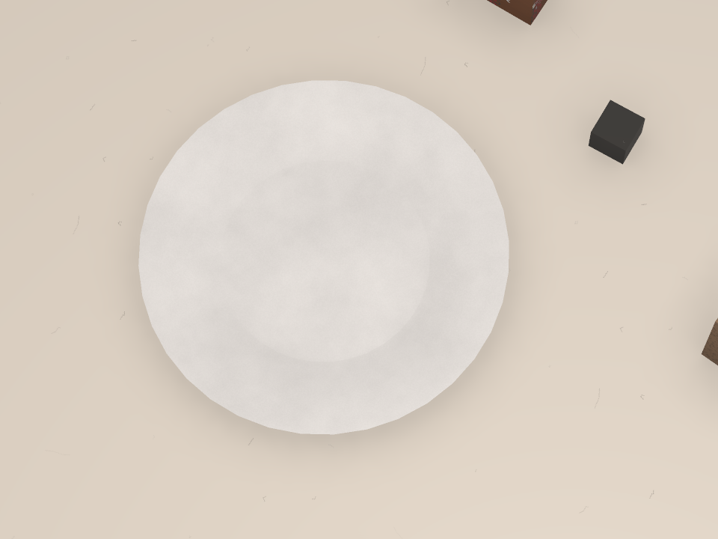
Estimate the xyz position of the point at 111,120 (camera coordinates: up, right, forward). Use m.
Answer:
(0.093, -0.154, 1.437)

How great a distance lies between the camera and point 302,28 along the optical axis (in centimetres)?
145.1

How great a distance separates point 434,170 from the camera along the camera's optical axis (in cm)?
140.8

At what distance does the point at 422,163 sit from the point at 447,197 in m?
0.027

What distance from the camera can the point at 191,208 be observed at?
1.406 metres

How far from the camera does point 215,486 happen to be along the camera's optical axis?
1.367 meters

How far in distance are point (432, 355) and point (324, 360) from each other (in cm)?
6.5

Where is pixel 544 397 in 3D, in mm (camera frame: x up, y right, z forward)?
(-76, 110, 1377)

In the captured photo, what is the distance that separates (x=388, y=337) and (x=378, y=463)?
7.6 cm

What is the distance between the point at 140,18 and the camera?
1.456m

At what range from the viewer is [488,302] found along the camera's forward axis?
1.378 meters

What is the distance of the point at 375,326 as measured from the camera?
1.388 m

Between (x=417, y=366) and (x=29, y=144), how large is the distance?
0.281 metres

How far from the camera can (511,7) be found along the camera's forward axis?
1.438m
